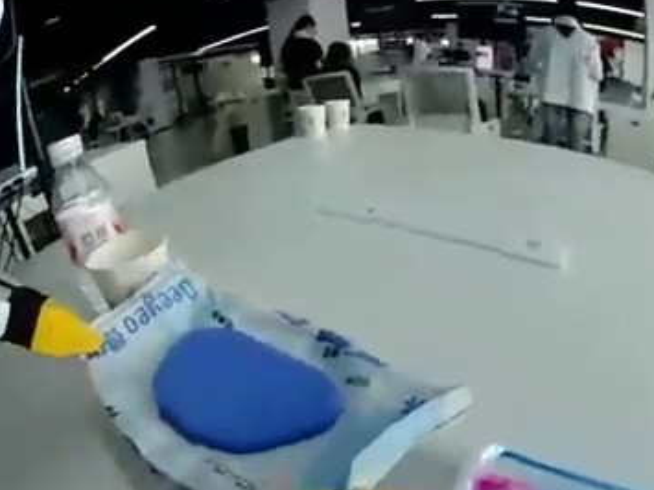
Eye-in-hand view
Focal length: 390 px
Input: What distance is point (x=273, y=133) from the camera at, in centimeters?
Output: I'd say 438.1 centimeters.
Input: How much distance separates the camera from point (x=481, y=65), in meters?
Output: The depth is 2.949 meters.
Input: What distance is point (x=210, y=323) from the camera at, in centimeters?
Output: Around 23.8 centimeters.
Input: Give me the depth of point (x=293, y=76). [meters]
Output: 3.162 meters.
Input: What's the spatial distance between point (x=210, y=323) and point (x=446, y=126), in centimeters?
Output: ~226.5 centimeters
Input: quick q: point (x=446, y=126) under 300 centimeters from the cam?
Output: Yes.
